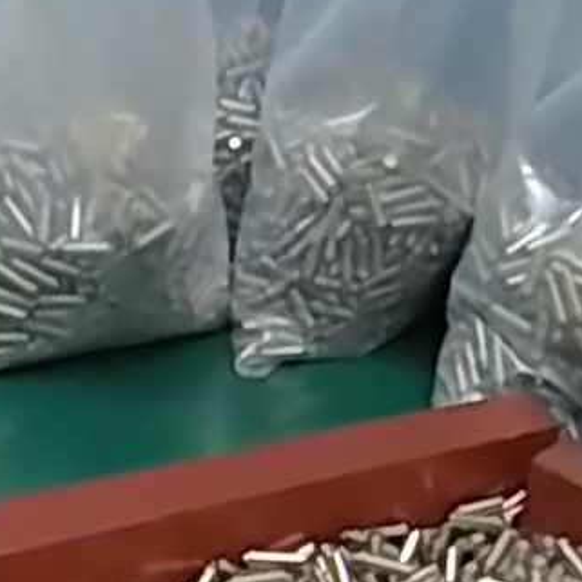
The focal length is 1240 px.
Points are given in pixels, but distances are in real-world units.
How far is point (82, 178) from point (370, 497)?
0.598 feet

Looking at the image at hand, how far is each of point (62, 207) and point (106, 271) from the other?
0.109 feet

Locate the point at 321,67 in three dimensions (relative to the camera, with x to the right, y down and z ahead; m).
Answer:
(0.014, -0.101, 0.554)

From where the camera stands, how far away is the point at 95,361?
552 mm

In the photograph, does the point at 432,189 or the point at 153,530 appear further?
the point at 432,189

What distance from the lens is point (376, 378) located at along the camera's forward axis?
57.4 centimetres

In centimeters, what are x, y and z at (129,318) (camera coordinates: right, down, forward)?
(-7.1, 1.2, 54.1)

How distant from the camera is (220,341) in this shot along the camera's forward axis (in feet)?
1.888

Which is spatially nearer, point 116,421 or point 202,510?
point 202,510

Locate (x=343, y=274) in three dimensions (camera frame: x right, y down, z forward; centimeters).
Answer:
(2.3, -0.7, 55.2)

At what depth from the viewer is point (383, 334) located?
0.580 m

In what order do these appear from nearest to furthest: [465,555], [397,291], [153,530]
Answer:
[153,530]
[465,555]
[397,291]

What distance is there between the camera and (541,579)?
42.6 cm

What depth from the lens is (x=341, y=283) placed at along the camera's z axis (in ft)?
1.815

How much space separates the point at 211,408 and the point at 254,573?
0.488ft

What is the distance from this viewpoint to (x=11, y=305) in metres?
0.519

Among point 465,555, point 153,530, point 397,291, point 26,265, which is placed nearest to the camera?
point 153,530

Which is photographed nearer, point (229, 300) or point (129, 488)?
point (129, 488)

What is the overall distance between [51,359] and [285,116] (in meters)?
0.156

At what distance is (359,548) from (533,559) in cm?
5.9

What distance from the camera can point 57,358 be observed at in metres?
0.541

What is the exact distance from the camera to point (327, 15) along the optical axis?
547mm

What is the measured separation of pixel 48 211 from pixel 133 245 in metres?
0.038
